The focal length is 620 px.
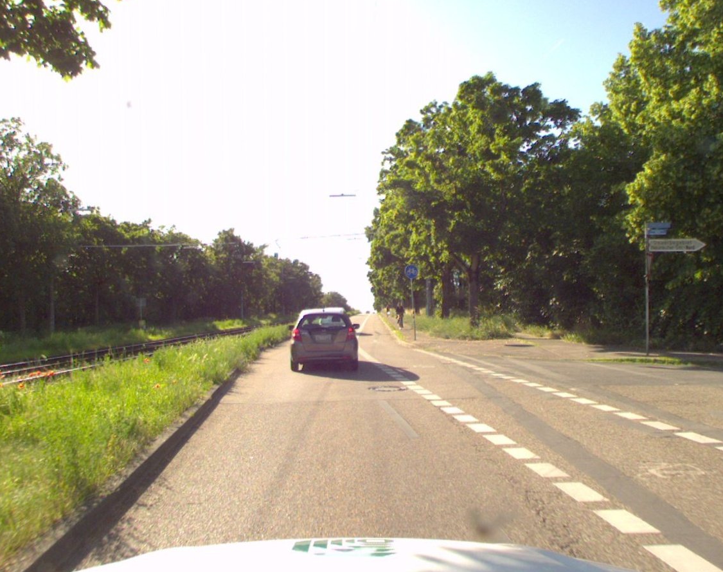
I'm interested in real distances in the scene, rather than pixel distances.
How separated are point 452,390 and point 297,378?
379cm

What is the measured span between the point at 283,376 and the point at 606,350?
10421 millimetres

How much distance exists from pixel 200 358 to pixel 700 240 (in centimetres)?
1380

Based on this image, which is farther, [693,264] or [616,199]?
[616,199]

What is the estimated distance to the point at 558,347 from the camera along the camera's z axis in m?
20.1

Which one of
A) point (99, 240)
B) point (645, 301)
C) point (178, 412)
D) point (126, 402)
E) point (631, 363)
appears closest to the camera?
point (126, 402)

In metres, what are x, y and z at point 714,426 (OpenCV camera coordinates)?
(4.23, 1.68, 7.66)

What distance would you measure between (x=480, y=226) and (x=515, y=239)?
21.4 feet

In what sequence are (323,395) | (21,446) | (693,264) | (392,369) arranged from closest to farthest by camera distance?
(21,446) < (323,395) < (392,369) < (693,264)

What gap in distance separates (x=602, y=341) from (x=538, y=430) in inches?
585

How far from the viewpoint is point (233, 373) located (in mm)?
13506

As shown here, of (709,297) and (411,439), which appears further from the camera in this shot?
(709,297)

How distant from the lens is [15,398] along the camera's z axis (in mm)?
7589

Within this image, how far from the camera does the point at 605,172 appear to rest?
1103 inches

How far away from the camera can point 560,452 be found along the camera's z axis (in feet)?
20.7

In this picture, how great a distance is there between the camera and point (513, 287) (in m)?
36.1

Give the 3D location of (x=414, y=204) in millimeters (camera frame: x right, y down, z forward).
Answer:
(1972, -3025, 23953)

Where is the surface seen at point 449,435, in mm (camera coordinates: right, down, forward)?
(996, 1708, 7193)

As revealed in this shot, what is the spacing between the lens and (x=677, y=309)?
20034 millimetres

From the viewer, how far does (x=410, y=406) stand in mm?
9332

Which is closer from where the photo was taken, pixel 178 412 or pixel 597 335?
pixel 178 412

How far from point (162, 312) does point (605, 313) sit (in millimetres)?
65332

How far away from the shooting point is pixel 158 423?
7188 mm
